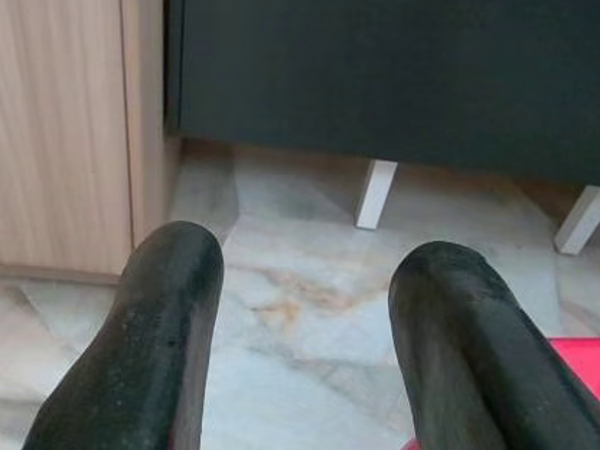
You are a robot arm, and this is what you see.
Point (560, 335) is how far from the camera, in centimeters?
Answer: About 96.0 centimeters.
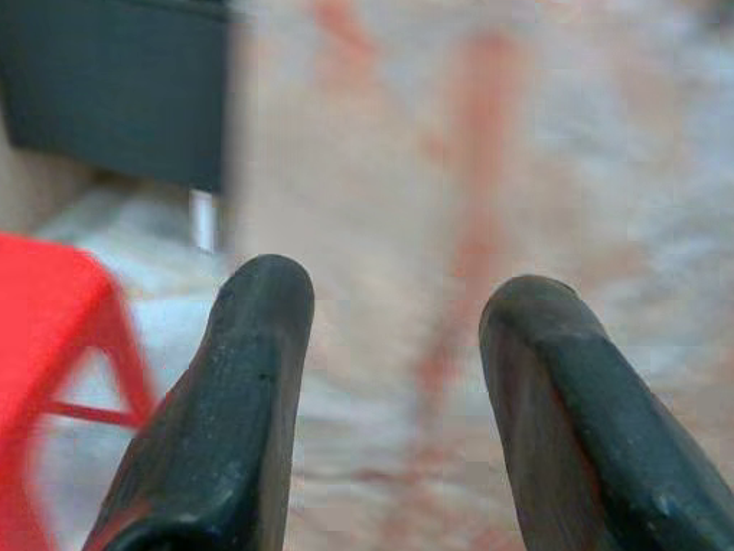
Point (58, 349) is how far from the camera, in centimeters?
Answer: About 47.2 centimeters.
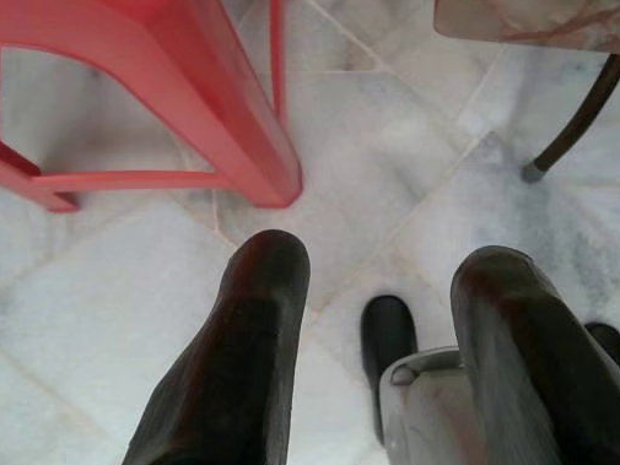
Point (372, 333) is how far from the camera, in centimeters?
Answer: About 59.5 centimeters.
